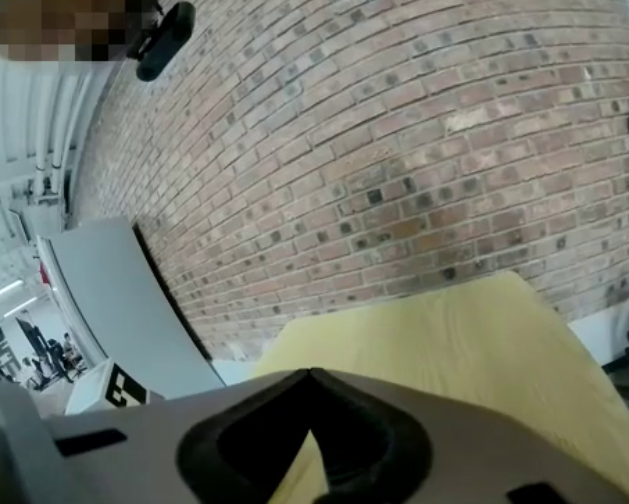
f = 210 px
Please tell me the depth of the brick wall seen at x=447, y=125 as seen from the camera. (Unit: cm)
46.6
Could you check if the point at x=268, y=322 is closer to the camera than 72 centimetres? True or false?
False.
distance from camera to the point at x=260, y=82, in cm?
59.3
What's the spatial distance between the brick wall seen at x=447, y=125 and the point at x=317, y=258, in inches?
22.9
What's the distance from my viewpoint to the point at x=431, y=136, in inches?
19.4
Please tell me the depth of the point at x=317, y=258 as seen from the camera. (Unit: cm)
74.6
